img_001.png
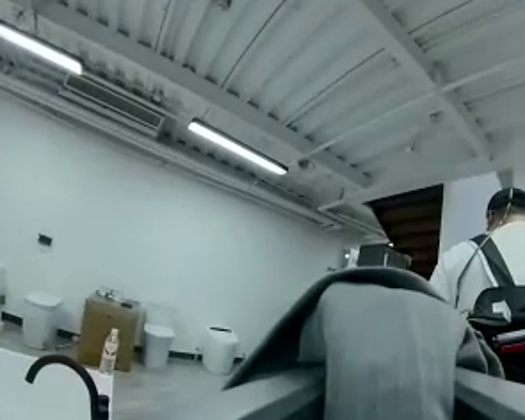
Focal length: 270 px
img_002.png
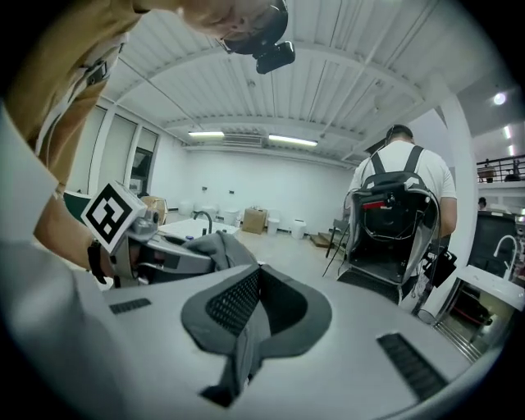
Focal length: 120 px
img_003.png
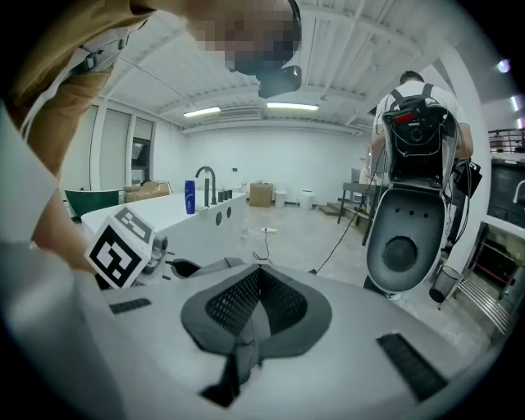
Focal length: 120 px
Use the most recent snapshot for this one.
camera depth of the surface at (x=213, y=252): 0.87 m.
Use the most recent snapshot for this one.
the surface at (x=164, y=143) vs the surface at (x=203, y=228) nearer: The surface at (x=203, y=228).
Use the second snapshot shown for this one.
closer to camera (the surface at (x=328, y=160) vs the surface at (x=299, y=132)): The surface at (x=299, y=132).
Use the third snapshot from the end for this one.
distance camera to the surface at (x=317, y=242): 4.79 m.
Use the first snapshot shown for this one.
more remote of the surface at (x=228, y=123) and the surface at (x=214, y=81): The surface at (x=228, y=123).
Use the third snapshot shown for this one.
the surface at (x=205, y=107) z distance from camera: 2.89 m.
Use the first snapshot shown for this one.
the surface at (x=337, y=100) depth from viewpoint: 2.33 m.
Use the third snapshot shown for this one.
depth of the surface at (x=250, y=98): 2.57 m.
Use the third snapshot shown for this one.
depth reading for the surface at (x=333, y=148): 3.41 m.
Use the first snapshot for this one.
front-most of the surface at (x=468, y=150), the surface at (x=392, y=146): The surface at (x=468, y=150).
